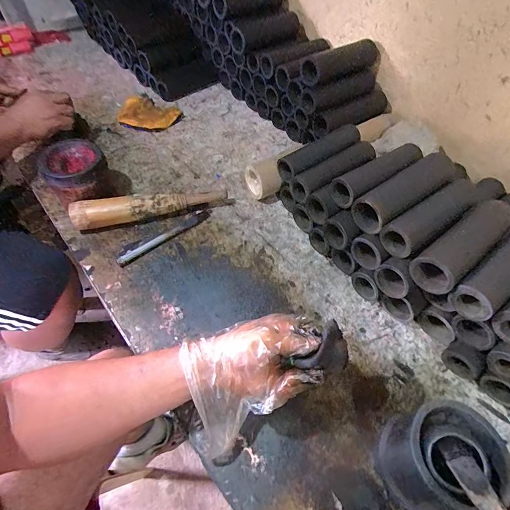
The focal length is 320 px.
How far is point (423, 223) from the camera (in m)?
0.462
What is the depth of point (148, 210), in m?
0.583
